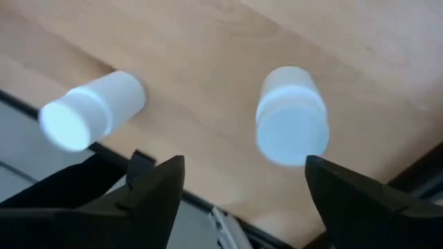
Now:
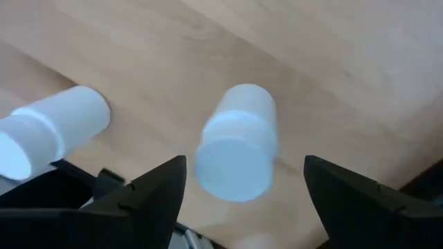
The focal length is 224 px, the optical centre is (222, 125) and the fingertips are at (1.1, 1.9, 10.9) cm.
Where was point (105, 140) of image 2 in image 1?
[139, 122]
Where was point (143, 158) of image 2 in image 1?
[177, 139]
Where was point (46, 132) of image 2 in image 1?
[99, 109]
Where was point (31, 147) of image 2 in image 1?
[90, 121]
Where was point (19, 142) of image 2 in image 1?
[80, 116]
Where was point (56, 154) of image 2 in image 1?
[107, 129]
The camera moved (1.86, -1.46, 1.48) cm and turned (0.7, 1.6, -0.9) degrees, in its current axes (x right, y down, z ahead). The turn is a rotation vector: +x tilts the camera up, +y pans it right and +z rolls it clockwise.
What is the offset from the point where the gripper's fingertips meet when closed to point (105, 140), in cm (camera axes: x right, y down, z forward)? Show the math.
Same point in image 1: (139, 122)
Lens distortion: small
Without the rotation = (139, 122) rotated by (-0.7, -1.6, 0.9) degrees = (132, 123)
Disparity in x = 132 - 105 = 27 px
Pixels from centre = 132 - 222 = -90 px
Depth = (focal length * move right - pixels from centre * move ahead) / disparity = (224 * 1.86 - (-90) * 1.48) / 27 = (416.64 - (-133.2)) / 27 = 549.84 / 27 = 20.4 cm
Right of the camera = (x - centre x) * depth / focal length = (105 - 222) * 20.4 / 224 = -10.7 cm
Down from the camera = (y - centre y) * depth / focal length = (140 - 125) * 20.4 / 224 = 1.4 cm
Offset = (right, down, depth) - fingertips = (-10.7, 1.4, 20.4) - (1.1, 1.9, 10.9) = (-11.8, -0.5, 9.5) cm
If I closed now, would that point be between the fingertips? no
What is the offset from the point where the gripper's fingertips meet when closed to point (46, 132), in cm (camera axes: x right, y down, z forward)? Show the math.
Same point in image 1: (99, 109)
Lens distortion: small
Without the rotation = (99, 109) rotated by (-0.7, -1.6, 0.9) degrees = (91, 110)
Disparity in x = 91 - 46 = 45 px
Pixels from centre = 91 - 222 = -131 px
Depth = (focal length * move right - pixels from centre * move ahead) / disparity = (224 * 1.86 - (-131) * 1.48) / 45 = (416.64 - (-193.88)) / 45 = 610.52 / 45 = 13.6 cm
Right of the camera = (x - centre x) * depth / focal length = (46 - 222) * 13.6 / 224 = -10.7 cm
Down from the camera = (y - centre y) * depth / focal length = (132 - 125) * 13.6 / 224 = 0.4 cm
Offset = (right, down, depth) - fingertips = (-10.7, 0.4, 13.6) - (1.1, 1.9, 10.9) = (-11.8, -1.5, 2.7) cm
If I closed now, would that point be between the fingertips? no
